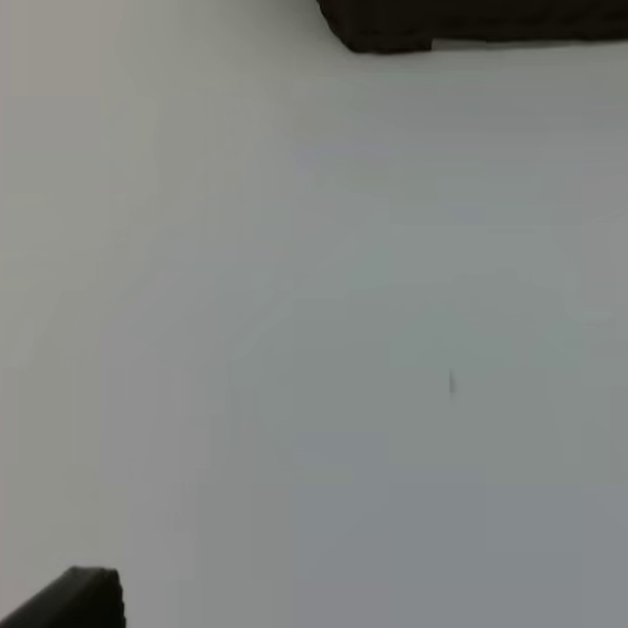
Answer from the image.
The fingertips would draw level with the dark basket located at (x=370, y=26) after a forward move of 0.369 m.
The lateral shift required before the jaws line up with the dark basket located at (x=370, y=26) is 0.014 m to the left.
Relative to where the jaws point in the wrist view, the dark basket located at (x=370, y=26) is 0.054 m up.
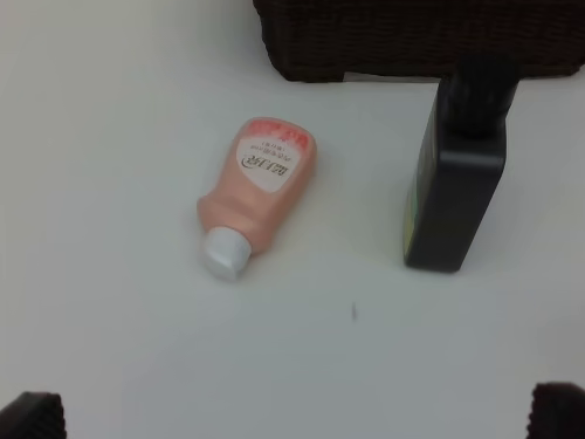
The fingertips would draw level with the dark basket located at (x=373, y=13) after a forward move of 0.385 m.
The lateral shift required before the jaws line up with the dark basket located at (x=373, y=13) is 0.062 m to the right.
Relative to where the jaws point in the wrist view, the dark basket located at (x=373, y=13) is 0.028 m up.
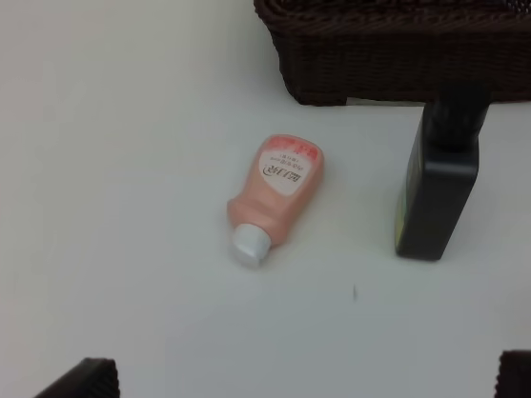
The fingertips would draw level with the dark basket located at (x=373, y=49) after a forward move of 0.385 m.
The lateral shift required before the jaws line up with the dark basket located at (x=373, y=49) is 0.065 m to the right.
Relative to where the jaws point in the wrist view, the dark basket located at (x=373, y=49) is 0.028 m up.
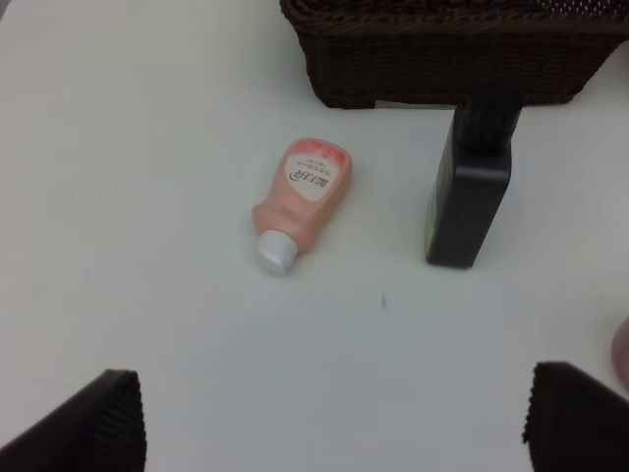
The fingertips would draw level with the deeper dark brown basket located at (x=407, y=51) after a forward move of 0.387 m.
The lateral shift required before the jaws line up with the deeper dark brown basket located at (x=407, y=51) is 0.068 m to the right.
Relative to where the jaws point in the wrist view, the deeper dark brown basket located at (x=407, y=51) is 0.028 m up.
